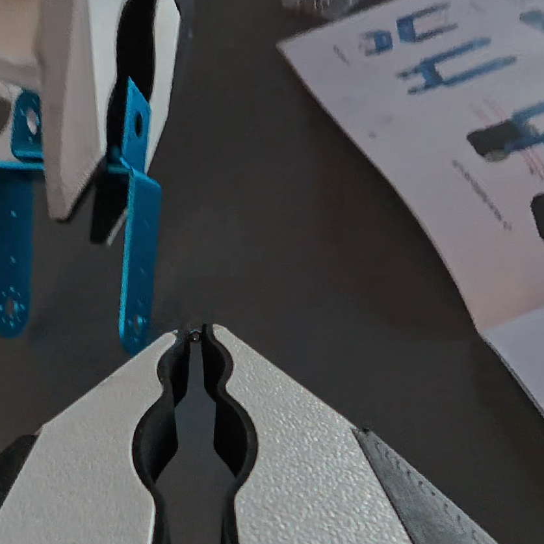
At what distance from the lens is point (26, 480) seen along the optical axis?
0.075 m

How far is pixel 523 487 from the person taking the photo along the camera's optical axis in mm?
150

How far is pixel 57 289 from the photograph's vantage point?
8.66 inches

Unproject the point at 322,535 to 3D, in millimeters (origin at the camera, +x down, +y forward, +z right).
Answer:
(38, 71, 7)

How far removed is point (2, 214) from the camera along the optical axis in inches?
7.38

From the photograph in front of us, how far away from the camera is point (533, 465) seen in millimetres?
155

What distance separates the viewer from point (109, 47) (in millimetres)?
180

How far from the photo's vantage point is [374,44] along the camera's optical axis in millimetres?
303

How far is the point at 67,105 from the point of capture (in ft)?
0.551

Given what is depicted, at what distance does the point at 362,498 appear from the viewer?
7.9 cm
